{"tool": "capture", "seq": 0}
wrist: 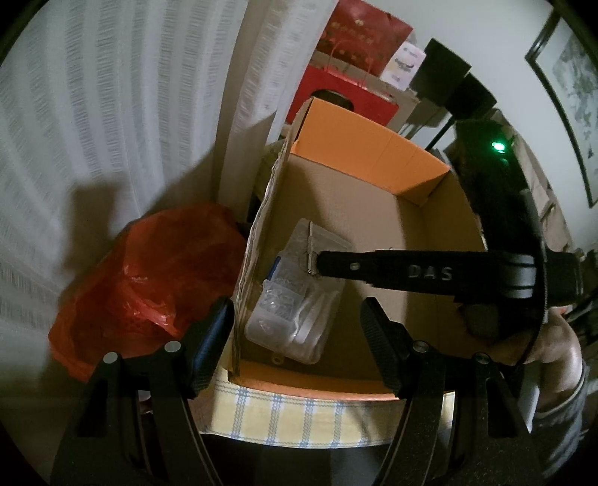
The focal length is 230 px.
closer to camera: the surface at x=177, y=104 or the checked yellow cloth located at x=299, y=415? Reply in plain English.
The checked yellow cloth located at x=299, y=415, by the look of it.
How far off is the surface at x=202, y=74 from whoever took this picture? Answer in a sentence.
That's 7.2 inches.
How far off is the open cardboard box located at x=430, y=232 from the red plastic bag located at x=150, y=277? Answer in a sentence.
It's about 15.9 inches.
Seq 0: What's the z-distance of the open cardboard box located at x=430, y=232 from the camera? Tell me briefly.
12.4 inches.
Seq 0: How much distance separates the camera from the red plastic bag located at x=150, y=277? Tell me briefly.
About 9.8 inches from the camera.
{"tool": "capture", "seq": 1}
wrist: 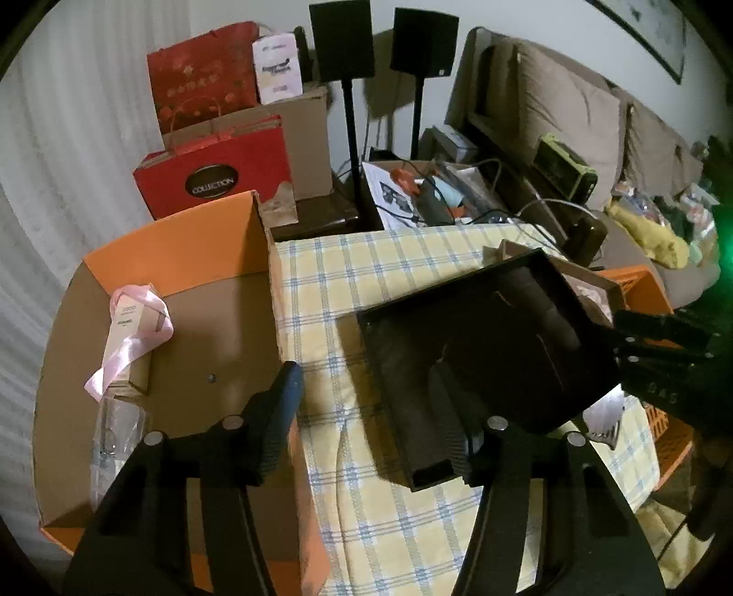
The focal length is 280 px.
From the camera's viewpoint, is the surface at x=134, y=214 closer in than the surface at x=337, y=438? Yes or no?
No
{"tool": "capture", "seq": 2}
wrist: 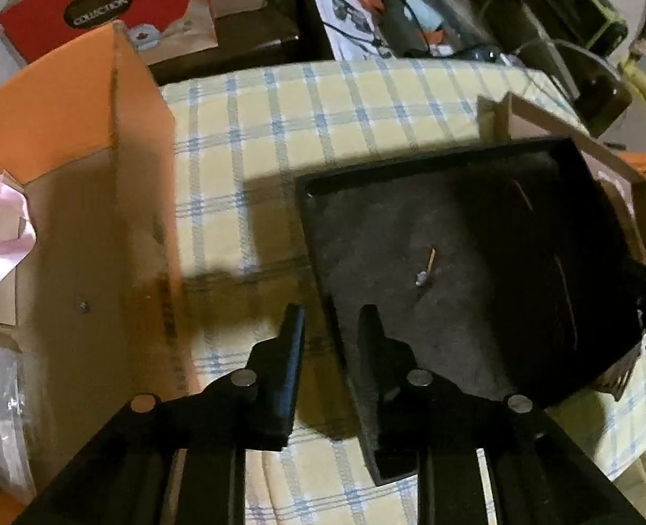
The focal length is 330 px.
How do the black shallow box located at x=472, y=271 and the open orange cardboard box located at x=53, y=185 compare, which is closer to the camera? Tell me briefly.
The black shallow box, by the look of it.
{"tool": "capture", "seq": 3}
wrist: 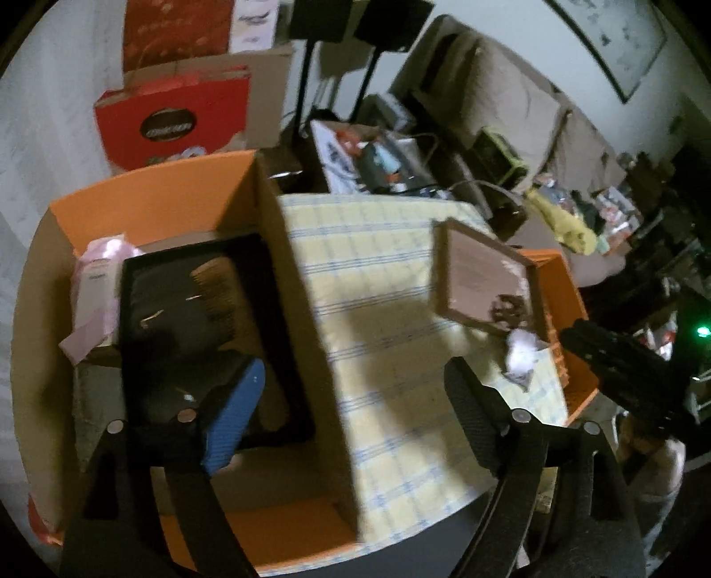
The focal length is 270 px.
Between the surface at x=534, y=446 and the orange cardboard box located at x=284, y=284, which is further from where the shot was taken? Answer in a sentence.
The orange cardboard box located at x=284, y=284 is the farther one.
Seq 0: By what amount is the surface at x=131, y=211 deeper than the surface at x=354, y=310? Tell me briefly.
Around 2.4 inches, I think.
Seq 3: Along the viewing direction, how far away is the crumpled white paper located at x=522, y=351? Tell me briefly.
About 11.4 inches from the camera.
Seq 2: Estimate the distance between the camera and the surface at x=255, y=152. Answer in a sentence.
I'd estimate 7.9 inches.
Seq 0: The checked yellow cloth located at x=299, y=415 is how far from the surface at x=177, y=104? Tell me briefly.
Approximately 13.5 inches.
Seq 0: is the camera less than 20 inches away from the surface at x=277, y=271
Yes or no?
Yes
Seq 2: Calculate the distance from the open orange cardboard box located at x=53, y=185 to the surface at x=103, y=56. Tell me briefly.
approx 4.9 inches
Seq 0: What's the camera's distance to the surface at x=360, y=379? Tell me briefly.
Depth: 7.2 inches.
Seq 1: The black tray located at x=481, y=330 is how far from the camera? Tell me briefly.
Depth: 8.3 inches.
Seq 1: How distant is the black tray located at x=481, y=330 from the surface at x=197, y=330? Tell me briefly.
10.4 inches or so.
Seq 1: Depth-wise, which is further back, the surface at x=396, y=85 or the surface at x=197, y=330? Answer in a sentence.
My answer is the surface at x=396, y=85.
